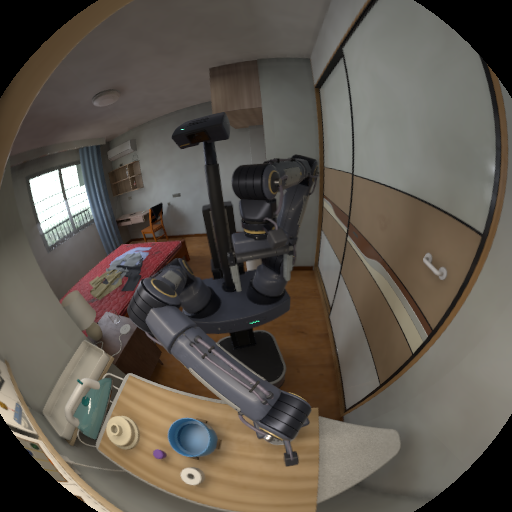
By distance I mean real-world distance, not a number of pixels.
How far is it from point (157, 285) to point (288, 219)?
0.445 metres

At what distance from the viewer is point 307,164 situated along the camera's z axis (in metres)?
0.473

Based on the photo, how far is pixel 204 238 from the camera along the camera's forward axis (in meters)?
3.662

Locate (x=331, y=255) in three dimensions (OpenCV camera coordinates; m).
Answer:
(0.749, -0.005, 1.693)

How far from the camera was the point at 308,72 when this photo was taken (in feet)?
3.815

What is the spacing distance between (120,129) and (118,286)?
3.209 m

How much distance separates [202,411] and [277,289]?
51.6 centimetres

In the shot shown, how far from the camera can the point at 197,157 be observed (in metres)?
2.924

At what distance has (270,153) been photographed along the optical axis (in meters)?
1.726

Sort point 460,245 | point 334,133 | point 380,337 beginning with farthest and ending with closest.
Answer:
point 334,133 → point 380,337 → point 460,245

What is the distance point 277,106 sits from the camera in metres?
1.439

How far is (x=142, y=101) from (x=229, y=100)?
1481 mm

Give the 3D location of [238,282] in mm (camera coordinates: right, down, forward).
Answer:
(-39, 59, 399)

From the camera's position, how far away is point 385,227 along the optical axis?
2.151 feet

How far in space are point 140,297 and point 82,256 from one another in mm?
3965

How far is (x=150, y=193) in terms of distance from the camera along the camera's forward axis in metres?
3.352

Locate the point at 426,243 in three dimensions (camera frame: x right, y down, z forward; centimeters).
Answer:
(54.3, -4.0, 39.5)

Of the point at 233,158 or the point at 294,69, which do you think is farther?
the point at 233,158

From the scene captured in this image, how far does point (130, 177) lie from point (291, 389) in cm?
443.6

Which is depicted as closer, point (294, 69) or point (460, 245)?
point (460, 245)

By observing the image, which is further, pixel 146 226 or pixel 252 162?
pixel 146 226

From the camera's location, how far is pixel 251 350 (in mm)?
1198

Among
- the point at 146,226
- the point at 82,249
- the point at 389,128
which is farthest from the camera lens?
the point at 146,226
